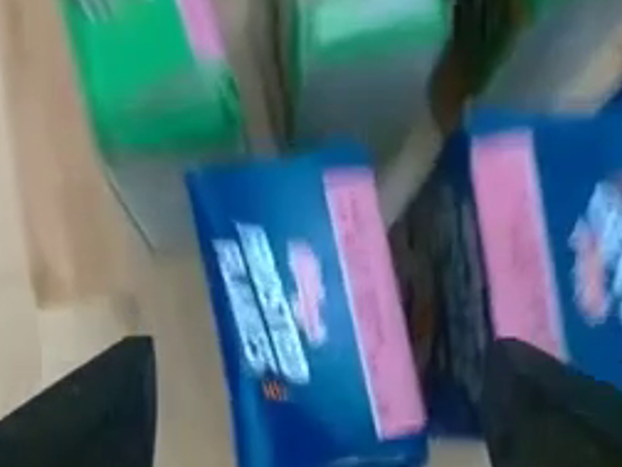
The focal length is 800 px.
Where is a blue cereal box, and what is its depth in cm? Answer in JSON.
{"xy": [319, 364], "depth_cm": 17.1}
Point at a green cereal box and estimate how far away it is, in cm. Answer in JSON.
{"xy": [154, 72], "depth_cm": 17.9}
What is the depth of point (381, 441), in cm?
16.8
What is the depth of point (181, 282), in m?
0.291
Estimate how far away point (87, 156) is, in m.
0.349
